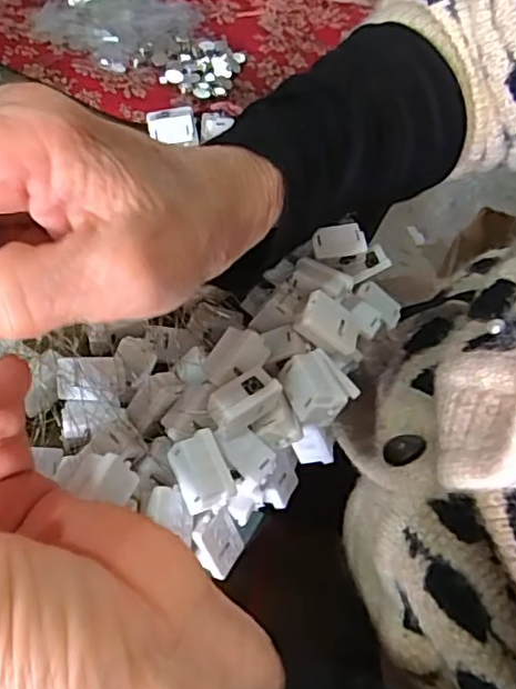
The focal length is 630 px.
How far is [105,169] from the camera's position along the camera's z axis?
0.512ft

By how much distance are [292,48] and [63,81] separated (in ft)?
0.54

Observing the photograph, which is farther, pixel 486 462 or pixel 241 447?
pixel 241 447

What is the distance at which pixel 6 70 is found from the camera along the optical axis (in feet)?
1.28

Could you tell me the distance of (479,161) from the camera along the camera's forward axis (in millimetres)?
338

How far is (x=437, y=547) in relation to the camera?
29.6 centimetres

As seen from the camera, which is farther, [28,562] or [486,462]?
[486,462]

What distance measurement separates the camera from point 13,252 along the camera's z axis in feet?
0.50

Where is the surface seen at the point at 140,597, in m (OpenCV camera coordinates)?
(-0.028, 0.057, 0.149)

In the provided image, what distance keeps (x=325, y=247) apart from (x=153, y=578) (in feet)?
0.58

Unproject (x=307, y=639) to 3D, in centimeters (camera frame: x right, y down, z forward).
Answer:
(2.7, 16.9, 39.0)

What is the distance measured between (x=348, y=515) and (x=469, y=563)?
0.07 metres

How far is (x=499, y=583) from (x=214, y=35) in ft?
1.24

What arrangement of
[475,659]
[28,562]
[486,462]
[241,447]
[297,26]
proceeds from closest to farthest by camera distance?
[28,562] → [486,462] → [241,447] → [475,659] → [297,26]

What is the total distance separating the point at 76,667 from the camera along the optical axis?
0.427 feet

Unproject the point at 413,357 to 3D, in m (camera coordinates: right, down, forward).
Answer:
(0.082, 0.006, 0.352)

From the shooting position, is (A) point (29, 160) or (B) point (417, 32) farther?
(B) point (417, 32)

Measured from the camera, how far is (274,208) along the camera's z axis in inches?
8.42

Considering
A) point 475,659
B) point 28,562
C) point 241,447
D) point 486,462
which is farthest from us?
point 475,659

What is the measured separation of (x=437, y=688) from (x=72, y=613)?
22.3 centimetres

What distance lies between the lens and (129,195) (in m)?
0.16

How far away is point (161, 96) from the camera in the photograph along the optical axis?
388 mm

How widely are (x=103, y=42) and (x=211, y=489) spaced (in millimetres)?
321
